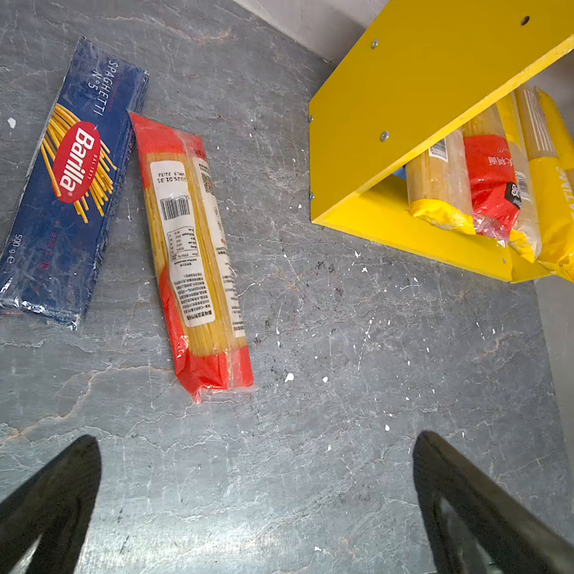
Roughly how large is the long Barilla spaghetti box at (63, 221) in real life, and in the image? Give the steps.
True span: about 26.1 cm
Edges: (30, 314), (123, 61)
Apparent span = sqrt((123 - 30)^2 + (314 - 61)^2) = 270 px
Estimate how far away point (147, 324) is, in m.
0.323
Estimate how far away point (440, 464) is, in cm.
8.2
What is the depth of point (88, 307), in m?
0.303
